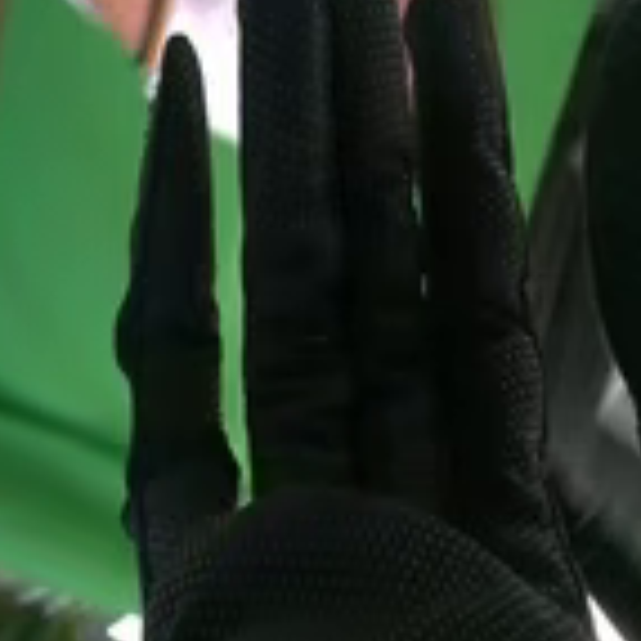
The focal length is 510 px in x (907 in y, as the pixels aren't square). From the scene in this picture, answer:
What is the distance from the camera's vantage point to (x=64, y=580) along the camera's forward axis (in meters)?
1.322

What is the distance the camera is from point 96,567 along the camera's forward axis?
1.350m

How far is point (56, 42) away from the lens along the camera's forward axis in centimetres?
115.4

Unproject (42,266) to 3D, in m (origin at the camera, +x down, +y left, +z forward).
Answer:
(-0.075, 0.680, 1.250)

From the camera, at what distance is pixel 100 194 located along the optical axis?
4.103 ft

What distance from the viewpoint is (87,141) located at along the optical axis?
121.2 cm

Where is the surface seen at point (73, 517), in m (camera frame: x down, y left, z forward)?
(0.288, 0.640, 1.334)

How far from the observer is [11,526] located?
128.2cm

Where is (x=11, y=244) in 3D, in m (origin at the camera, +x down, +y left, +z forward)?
(-0.103, 0.740, 1.221)

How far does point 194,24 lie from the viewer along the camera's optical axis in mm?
803

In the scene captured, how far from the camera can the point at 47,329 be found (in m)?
1.281

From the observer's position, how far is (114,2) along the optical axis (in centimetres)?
77.1
